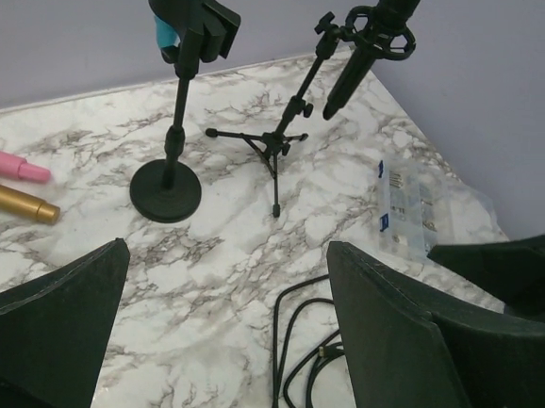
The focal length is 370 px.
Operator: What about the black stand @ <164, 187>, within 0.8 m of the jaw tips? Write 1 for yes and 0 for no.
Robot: 1
